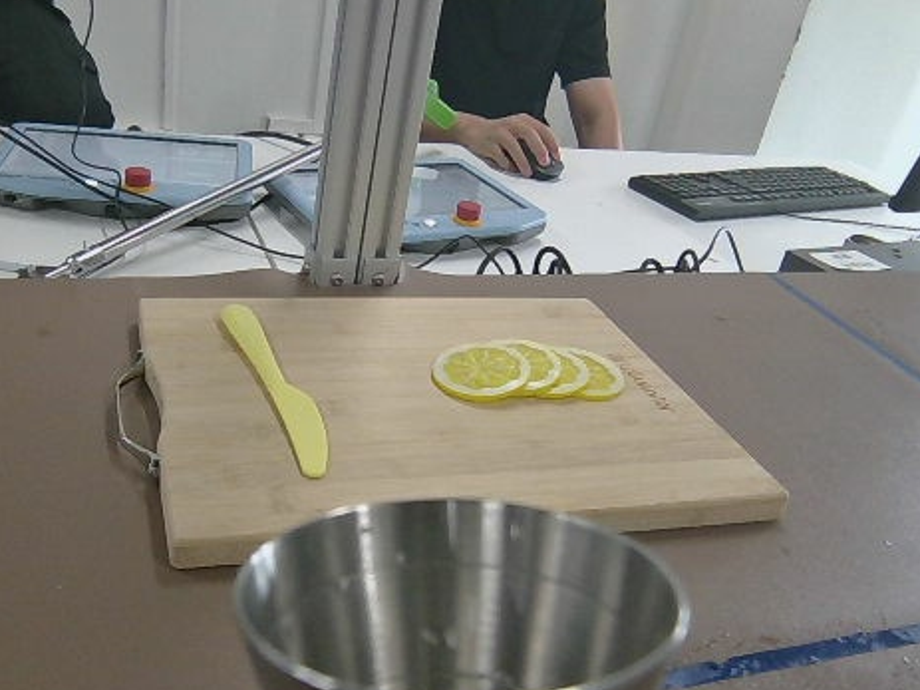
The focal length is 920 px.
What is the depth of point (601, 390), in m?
0.561
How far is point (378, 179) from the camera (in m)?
0.640
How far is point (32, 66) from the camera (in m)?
1.328
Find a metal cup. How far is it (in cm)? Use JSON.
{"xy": [458, 655], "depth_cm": 14.2}
